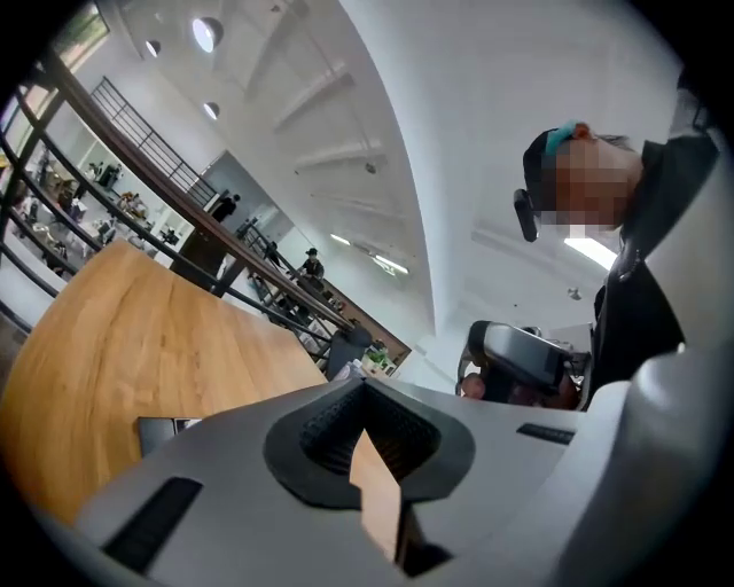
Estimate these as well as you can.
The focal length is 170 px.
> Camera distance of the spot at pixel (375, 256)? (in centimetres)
Approximately 520.0 centimetres.
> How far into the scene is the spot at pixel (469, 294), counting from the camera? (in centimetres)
It's 399.0 centimetres away.
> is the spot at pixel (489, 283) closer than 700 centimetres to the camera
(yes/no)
yes
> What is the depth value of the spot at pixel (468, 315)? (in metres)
4.555 metres, roughly.
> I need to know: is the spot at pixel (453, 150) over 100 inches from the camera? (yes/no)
no
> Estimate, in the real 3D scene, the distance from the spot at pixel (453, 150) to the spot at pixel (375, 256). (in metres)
It comes to 3.915 metres.
